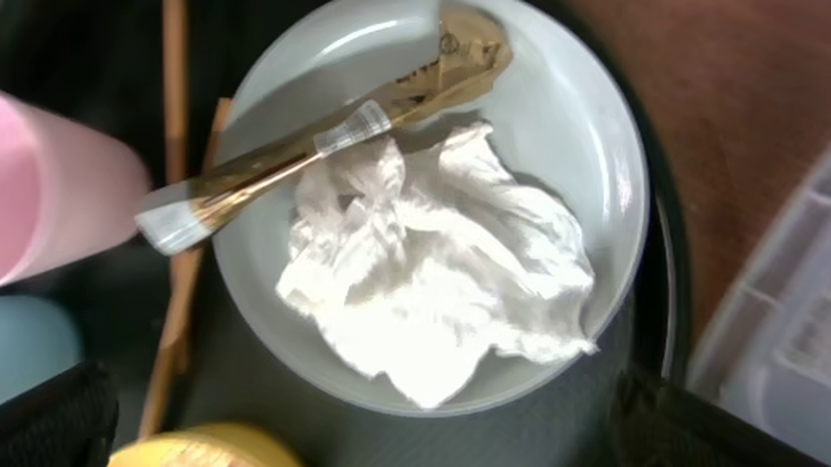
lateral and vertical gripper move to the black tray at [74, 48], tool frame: 15.1 centimeters to the left; 3.1 centimeters up
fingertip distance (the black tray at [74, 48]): 25.7 centimeters
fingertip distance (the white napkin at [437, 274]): 10.2 centimeters
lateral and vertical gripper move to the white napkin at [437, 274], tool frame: 2.8 centimeters to the right; 3.4 centimeters down
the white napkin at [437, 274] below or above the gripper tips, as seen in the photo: above
